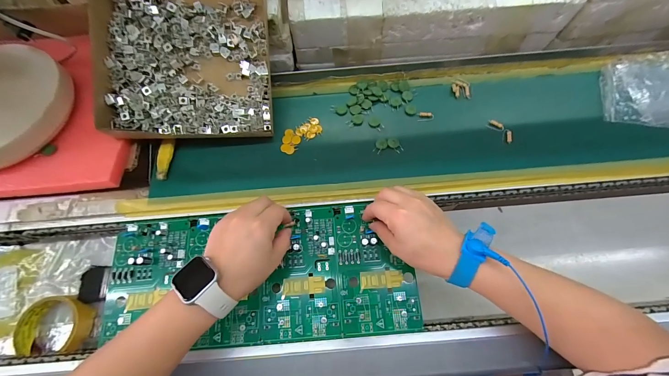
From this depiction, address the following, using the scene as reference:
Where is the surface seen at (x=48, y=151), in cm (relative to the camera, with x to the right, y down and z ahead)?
(-38.5, -4.9, 37.9)

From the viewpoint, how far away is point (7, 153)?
0.36 metres

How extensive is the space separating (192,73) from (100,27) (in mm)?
119

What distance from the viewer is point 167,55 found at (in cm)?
39.3

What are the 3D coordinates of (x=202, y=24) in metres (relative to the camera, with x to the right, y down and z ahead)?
(-0.185, -0.228, 0.393)

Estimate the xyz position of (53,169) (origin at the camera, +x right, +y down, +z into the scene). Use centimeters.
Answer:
(-37.4, -2.5, 37.5)

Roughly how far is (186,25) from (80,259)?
0.40 metres

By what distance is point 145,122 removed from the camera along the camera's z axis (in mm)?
380

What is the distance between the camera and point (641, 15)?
463 mm

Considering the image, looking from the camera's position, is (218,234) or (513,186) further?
(513,186)

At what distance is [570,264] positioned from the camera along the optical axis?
0.45 metres

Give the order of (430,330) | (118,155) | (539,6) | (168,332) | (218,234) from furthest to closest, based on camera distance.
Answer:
1. (539,6)
2. (118,155)
3. (430,330)
4. (218,234)
5. (168,332)

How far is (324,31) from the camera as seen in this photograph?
440 mm

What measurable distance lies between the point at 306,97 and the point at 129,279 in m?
0.35

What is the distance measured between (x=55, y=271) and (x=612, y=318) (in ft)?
2.38

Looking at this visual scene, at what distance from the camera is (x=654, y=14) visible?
1.513 ft

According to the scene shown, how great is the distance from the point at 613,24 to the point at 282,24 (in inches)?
21.96

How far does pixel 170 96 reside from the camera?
39.1cm

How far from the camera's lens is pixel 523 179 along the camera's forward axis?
1.249ft

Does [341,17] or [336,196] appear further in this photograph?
[341,17]

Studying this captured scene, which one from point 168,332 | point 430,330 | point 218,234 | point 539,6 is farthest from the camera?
point 539,6

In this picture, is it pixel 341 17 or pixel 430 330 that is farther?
pixel 341 17

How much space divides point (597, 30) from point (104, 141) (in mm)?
795
